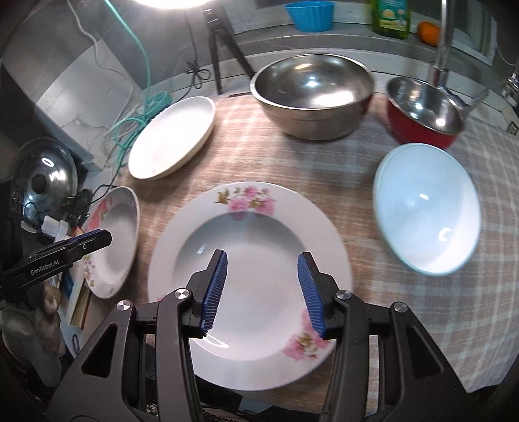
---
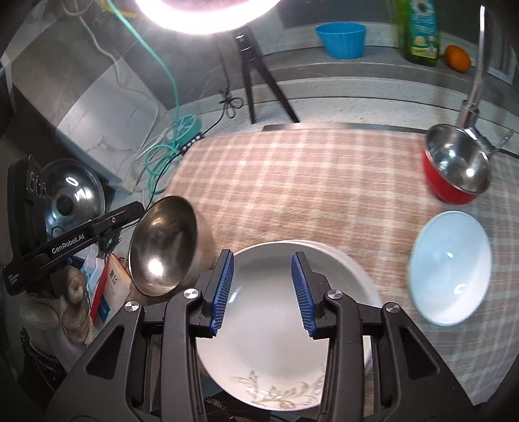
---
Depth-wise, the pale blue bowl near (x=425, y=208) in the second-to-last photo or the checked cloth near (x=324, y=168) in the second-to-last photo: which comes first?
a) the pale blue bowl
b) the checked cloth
a
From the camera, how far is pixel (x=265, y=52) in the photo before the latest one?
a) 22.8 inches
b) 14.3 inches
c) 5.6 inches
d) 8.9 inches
b
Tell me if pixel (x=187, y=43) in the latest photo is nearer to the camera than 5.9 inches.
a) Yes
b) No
b
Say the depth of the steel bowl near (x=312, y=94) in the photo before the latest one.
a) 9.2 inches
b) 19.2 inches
a
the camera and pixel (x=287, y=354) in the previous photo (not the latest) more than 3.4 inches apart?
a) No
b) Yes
b
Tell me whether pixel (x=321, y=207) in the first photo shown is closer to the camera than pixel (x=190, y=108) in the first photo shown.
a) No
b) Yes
b
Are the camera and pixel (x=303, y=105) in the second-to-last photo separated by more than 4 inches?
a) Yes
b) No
a
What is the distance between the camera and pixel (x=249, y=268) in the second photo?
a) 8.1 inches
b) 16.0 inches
a
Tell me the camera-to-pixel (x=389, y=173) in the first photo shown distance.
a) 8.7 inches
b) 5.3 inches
b
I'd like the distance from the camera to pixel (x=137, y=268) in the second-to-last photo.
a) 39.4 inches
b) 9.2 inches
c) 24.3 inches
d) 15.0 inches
b
